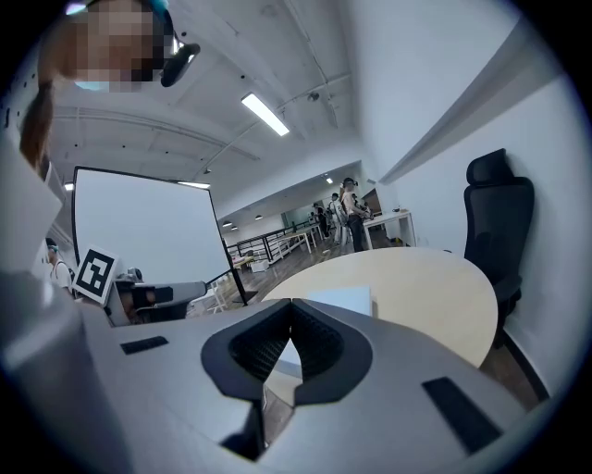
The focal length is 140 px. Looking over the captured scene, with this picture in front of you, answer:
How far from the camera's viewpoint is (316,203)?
523.1 centimetres

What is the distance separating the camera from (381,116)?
1294 mm

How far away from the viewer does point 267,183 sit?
13.452 ft

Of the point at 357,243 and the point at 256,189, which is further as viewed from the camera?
the point at 256,189

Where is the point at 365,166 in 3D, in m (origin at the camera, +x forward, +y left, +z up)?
(2.915, -1.777, 1.593)

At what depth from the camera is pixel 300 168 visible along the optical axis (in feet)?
11.874

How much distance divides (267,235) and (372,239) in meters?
3.281

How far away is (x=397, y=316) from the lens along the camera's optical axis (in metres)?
0.322

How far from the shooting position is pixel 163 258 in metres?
0.728

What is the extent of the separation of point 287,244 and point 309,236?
0.936 meters

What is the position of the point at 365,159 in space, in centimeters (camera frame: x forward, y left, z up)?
(288.7, -178.2, 175.3)

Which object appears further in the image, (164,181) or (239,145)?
(239,145)

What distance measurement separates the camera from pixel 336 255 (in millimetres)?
3519

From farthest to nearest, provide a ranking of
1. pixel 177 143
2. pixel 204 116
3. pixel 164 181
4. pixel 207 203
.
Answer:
pixel 177 143, pixel 204 116, pixel 207 203, pixel 164 181

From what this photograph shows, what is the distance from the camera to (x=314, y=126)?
3022mm

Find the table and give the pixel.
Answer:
[425,296]

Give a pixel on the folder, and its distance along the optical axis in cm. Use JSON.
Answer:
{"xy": [344, 300], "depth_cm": 41.3}

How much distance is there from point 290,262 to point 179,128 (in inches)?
167.71

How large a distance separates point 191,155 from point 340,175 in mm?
4749
